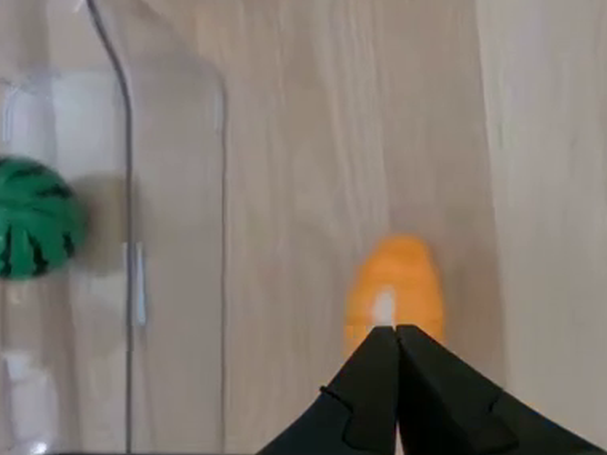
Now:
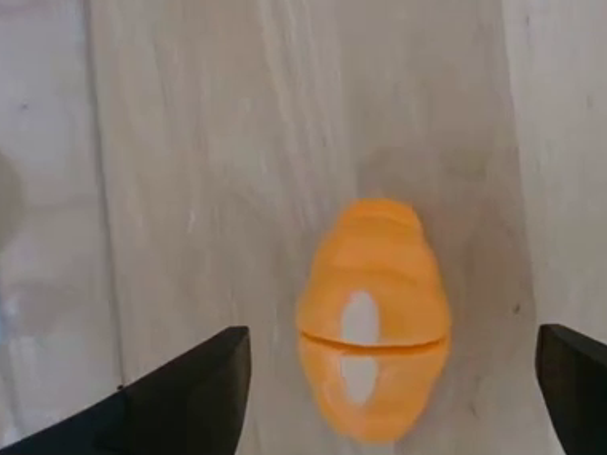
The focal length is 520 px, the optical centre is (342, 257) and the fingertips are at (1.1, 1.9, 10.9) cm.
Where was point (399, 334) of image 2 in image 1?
[408, 321]
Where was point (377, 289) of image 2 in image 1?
[397, 293]
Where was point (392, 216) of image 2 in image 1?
[411, 244]
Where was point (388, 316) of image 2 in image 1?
[402, 311]
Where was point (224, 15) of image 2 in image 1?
[311, 118]
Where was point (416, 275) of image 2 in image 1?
[423, 284]
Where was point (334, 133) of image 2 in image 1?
[377, 191]
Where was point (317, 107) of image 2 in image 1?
[366, 174]
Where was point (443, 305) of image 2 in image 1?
[439, 304]
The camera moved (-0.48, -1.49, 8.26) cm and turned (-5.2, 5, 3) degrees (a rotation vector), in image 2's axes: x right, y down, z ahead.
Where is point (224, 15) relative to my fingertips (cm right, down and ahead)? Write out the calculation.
In image 1: (311, 118)
Lens distortion: small
Corrected for the turn = (311, 118) rotated by (5.2, -5, -3) degrees = (255, 67)
Parallax in y = 67 − 15 = 52 px
Pixels from centre = 67 − 257 = -190 px
Depth = (focal length × move down − pixels from centre × move ahead) / parallax = (520 × (-1.49) − (-190) × 8.26) / 52 = (-774.8 − (-1569.4)) / 52 = 794.6 / 52 = 15.3 cm
Right of the camera = (x − centre x) × depth / focal length = (224 − 342) × 15.3 / 520 = -3.5 cm
Down from the camera = (y − centre y) × depth / focal length = (15 − 257) × 15.3 / 520 = -7.1 cm
From the fingertips = (right, down, depth) − fingertips = (-3.5, -7.1, 15.3) − (1.1, 1.9, 10.9) = (-4.6, -9.0, 4.4) cm
Would the fingertips close on that exact spot? no
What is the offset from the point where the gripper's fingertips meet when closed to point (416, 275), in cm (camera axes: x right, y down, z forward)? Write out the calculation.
In image 1: (423, 284)
Lens distortion: small
Corrected for the turn = (423, 284) rotated by (5.2, -5, -3) degrees = (377, 234)
Parallax in y = 234 − 275 = -41 px
Pixels from centre = 234 − 257 = -23 px
Depth = (focal length × move down − pixels from centre × move ahead) / parallax = (520 × (-1.49) − (-23) × 8.26) / (-41) = (-774.8 − (-189.98)) / (-41) = -584.82 / (-41) = 14.3 cm
Right of the camera = (x − centre x) × depth / focal length = (416 − 342) × 14.3 / 520 = 2.0 cm
Down from the camera = (y − centre y) × depth / focal length = (275 − 257) × 14.3 / 520 = 0.5 cm
From the fingertips = (right, down, depth) − fingertips = (2.0, 0.5, 14.3) − (1.1, 1.9, 10.9) = (0.9, -1.4, 3.4) cm
Would the fingertips close on that exact spot? no
